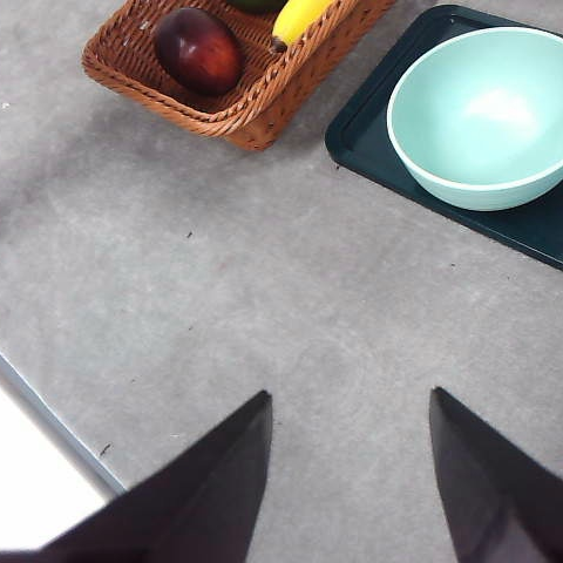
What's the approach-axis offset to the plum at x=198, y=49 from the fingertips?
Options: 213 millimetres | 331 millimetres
331 millimetres
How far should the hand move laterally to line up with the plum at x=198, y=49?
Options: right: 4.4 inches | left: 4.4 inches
left: 4.4 inches
